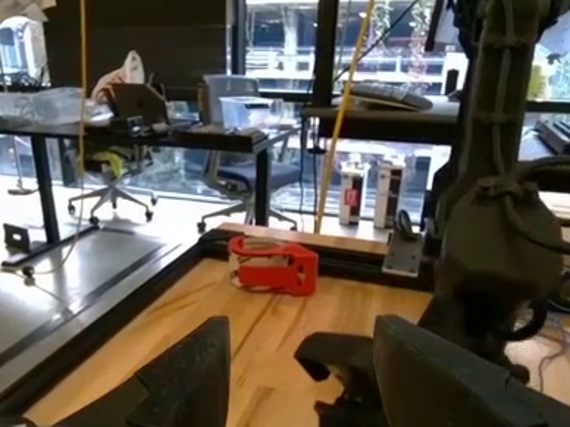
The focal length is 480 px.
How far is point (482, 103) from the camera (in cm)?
34.9
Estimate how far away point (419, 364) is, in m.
0.079
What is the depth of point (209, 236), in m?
0.805
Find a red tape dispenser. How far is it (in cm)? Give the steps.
Location: (275, 266)
Endpoints: (229, 260), (317, 270)
Span in pixels = √((317 − 229)² + (270 − 260)²) = 89 px
True span ≈ 12.2 cm
Depth = focal length × true span / span in pixels = 480 × 12.2 / 89 = 65.8 cm
